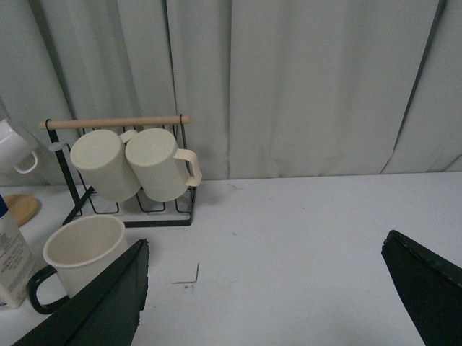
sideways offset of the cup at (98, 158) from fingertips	20 centimeters left
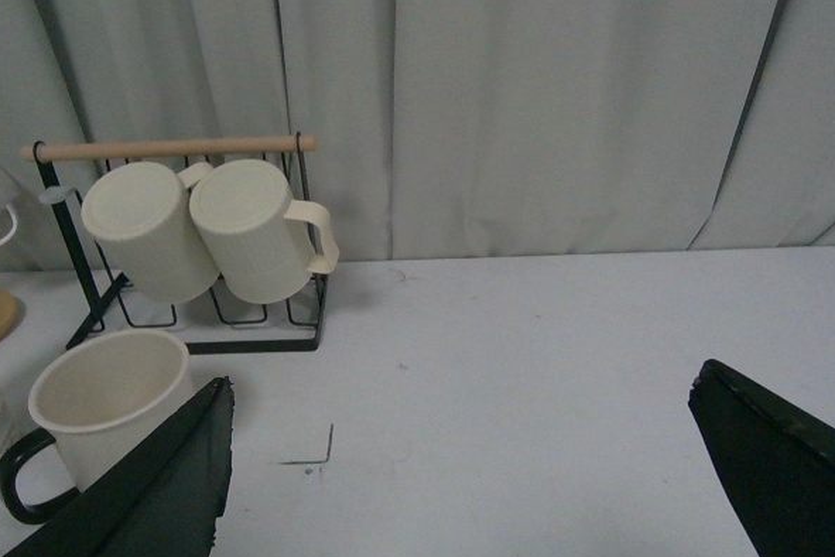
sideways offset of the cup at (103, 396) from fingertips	22 centimeters left
